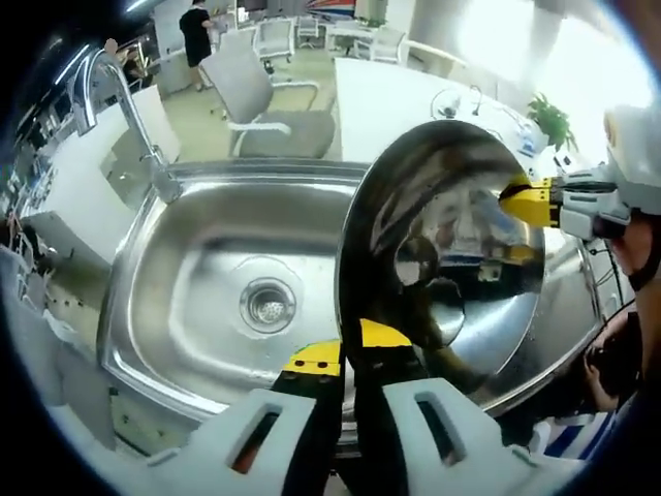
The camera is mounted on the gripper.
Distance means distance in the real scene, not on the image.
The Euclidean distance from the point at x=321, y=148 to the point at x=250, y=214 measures 27.4 in.
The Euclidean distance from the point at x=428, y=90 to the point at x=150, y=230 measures 46.3 in.
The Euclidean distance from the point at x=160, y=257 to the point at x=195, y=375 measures 8.7 in.
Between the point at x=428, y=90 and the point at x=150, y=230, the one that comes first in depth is the point at x=150, y=230.
